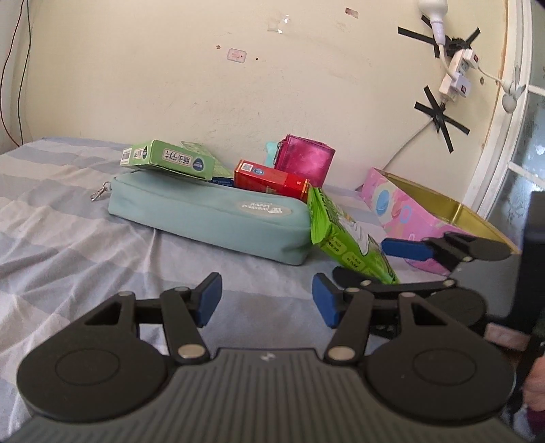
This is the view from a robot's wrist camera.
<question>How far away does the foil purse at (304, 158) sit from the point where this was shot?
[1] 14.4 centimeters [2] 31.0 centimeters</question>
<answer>[2]</answer>
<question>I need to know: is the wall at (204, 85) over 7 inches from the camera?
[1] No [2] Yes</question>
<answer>[2]</answer>
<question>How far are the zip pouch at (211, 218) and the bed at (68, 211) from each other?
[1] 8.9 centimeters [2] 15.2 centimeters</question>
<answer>[2]</answer>
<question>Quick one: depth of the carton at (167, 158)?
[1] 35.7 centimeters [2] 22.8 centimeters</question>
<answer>[2]</answer>
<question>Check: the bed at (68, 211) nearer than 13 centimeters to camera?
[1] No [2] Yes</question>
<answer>[1]</answer>
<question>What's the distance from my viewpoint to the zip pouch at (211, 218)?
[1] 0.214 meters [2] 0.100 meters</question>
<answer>[1]</answer>
